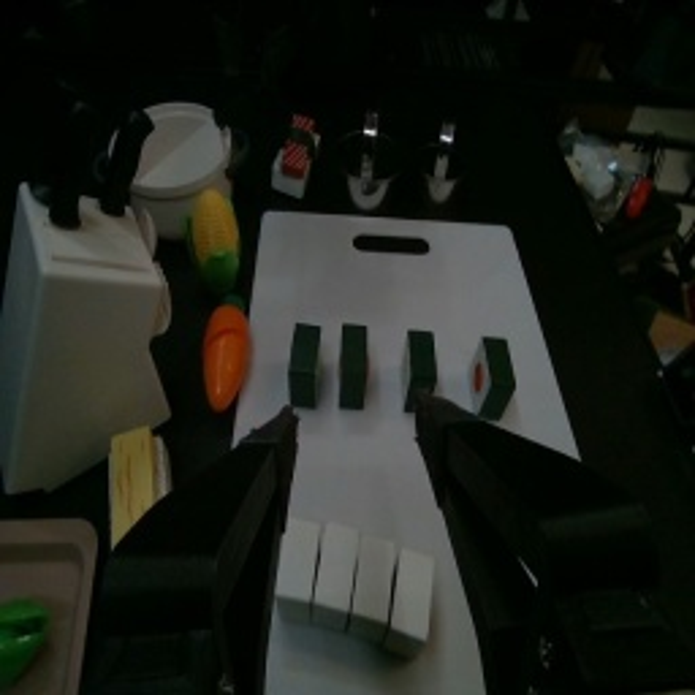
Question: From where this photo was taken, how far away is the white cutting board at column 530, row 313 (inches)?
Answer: ~16.5 inches

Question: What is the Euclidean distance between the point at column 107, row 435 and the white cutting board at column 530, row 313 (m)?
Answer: ~0.379 metres

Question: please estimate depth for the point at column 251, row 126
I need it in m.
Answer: ~0.532 metres

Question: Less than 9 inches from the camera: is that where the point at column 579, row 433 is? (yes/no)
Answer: no

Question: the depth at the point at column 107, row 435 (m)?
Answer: ~0.304 metres

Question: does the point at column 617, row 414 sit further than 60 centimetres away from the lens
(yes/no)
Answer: no

